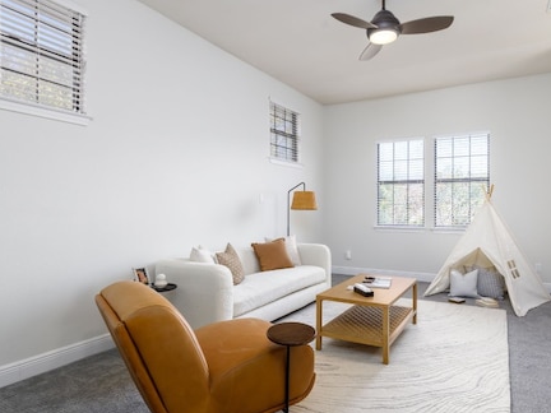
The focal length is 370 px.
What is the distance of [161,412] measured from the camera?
167cm

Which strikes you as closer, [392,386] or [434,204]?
[392,386]

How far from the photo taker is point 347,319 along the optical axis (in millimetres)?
3343

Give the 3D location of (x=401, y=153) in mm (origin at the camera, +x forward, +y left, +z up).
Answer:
(6118, -2135, 890)

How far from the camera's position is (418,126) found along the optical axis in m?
5.88

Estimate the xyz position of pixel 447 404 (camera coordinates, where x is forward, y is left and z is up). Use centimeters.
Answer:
(217, -105, -121)

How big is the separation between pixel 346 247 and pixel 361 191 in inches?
40.9

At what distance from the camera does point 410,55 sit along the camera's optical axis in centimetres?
442

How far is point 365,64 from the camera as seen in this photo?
15.5 feet

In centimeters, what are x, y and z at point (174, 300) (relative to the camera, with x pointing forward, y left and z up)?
(333, 88, -83)

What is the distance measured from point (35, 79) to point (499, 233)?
506cm

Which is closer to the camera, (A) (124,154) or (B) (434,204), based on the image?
(A) (124,154)

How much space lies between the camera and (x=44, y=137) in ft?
9.29

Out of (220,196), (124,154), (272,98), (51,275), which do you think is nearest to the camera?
(51,275)

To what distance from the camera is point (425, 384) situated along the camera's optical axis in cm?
244

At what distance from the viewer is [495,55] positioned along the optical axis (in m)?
4.37

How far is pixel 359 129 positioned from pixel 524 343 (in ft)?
14.0

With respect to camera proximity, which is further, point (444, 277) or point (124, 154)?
point (444, 277)

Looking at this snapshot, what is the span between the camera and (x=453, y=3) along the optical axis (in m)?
3.29

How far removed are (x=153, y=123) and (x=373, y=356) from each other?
2882 millimetres

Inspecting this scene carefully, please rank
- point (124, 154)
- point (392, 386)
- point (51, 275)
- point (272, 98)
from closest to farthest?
1. point (392, 386)
2. point (51, 275)
3. point (124, 154)
4. point (272, 98)

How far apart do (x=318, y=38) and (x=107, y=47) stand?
212 cm

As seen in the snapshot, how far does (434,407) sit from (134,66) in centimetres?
358
